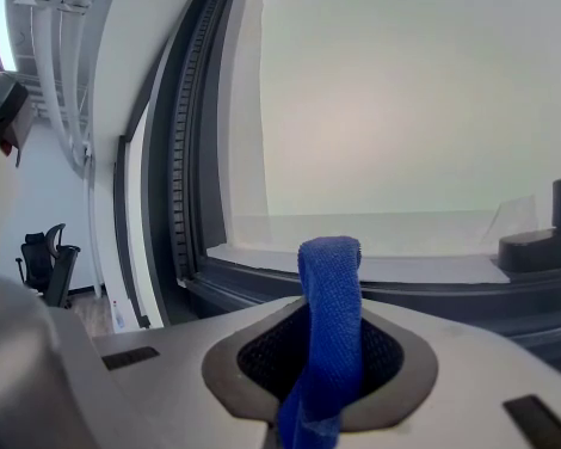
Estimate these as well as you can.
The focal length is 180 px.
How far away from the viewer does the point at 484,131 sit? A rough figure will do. Roughly 7 centimetres.
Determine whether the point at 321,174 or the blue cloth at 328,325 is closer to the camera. The blue cloth at 328,325 is closest.
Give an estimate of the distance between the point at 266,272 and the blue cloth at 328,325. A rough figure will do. I'd say 10 centimetres.
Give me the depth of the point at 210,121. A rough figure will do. Close to 26 centimetres.
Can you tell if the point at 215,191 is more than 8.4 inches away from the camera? Yes
